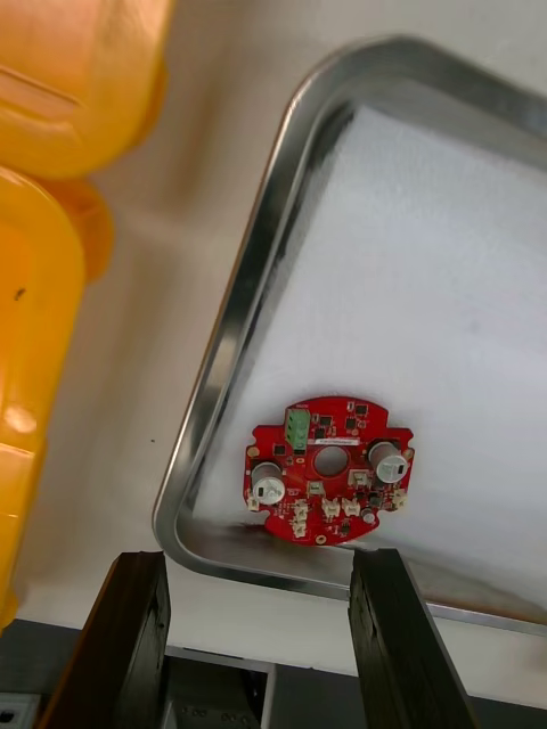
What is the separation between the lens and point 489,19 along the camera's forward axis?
0.171 metres

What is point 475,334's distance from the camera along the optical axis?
0.221 m

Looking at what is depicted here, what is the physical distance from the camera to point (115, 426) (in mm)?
235

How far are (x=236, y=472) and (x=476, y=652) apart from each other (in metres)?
0.260

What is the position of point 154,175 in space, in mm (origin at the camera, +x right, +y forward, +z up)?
(-46, 188, 75)

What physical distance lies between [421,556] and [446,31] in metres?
0.275

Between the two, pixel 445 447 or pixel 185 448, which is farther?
pixel 445 447

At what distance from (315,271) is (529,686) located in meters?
0.398

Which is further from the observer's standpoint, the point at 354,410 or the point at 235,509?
the point at 235,509

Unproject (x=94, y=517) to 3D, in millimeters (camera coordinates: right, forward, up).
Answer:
(-98, 259, -96)

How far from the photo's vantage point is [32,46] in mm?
111

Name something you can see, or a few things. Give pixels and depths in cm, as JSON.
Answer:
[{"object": "board", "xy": [328, 467], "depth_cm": 24.1}]

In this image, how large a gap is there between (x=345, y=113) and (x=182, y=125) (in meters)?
0.065

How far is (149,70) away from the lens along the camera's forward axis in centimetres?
11.3

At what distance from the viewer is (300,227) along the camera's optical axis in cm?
19.3

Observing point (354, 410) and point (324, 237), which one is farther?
point (354, 410)

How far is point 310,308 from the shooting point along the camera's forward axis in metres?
0.209

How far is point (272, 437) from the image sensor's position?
9.12 inches
